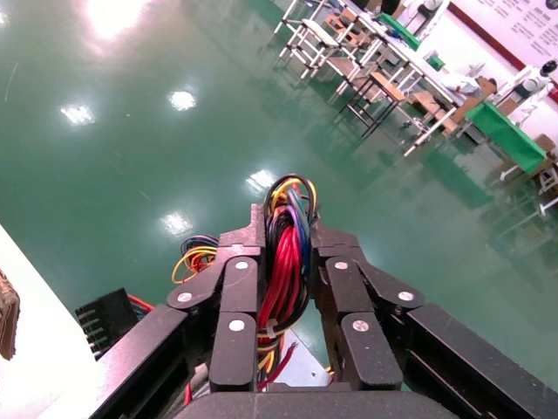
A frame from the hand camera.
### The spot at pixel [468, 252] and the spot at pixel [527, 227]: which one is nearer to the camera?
The spot at pixel [468, 252].

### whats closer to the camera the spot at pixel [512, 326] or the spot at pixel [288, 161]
The spot at pixel [288, 161].

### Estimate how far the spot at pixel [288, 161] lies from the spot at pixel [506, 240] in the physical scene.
8.8 feet.

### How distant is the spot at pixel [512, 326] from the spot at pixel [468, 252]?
2.1 feet.

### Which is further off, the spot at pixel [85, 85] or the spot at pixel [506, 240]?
The spot at pixel [506, 240].

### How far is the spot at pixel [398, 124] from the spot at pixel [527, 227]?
5.9 feet.

